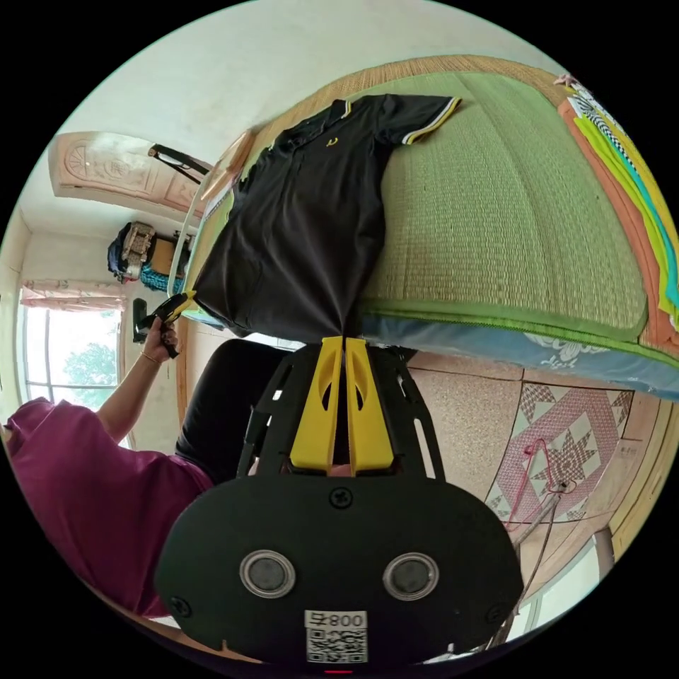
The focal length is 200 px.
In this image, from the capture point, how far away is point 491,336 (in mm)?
186

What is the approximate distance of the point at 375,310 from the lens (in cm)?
25.3

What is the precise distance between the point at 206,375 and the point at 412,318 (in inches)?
19.98

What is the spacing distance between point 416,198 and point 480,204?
92 millimetres

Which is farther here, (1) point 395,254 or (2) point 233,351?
(2) point 233,351

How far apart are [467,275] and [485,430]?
0.66 m

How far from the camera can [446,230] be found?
0.670 ft

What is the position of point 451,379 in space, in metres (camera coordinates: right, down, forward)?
(0.400, 0.127, 0.656)

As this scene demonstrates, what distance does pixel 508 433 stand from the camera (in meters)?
0.52

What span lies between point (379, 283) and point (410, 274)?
0.142 feet

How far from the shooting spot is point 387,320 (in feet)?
0.82

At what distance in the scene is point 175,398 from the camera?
2.52 meters

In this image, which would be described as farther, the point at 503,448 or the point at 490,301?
the point at 503,448

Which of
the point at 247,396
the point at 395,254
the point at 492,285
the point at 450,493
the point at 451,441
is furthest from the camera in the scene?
the point at 451,441

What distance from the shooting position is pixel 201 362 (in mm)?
2276

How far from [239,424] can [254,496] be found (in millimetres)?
467

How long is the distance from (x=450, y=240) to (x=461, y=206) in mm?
59

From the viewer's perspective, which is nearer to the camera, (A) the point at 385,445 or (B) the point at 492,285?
(A) the point at 385,445

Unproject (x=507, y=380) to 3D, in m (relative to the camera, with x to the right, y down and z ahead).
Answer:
(0.573, 0.125, 0.540)

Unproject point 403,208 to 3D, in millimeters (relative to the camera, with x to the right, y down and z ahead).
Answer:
(88, -196, 239)

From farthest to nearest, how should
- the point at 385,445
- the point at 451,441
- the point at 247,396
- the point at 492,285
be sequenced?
the point at 451,441 > the point at 247,396 > the point at 492,285 > the point at 385,445

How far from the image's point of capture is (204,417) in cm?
40.0

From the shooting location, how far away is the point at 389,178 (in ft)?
0.83
